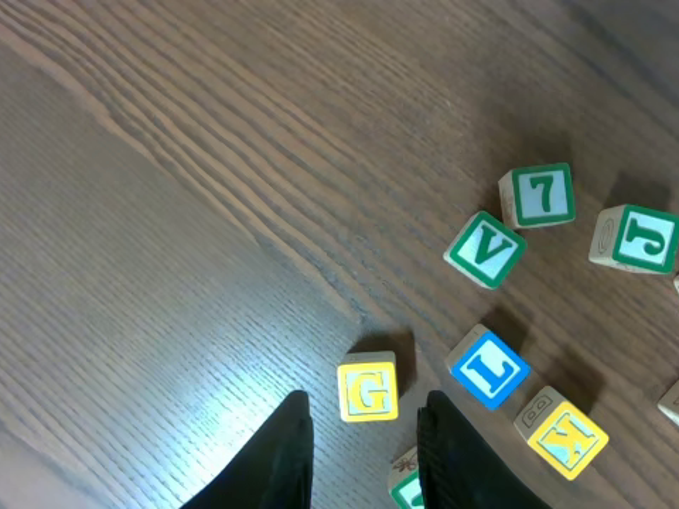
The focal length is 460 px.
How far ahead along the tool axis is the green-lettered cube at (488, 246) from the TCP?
Approximately 14.3 centimeters.
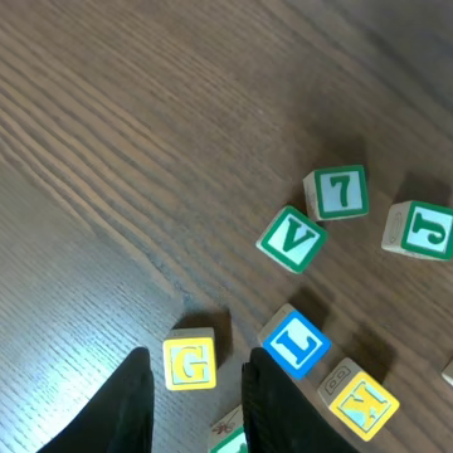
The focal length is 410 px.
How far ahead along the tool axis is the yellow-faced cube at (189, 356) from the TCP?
Approximately 11.4 centimeters.
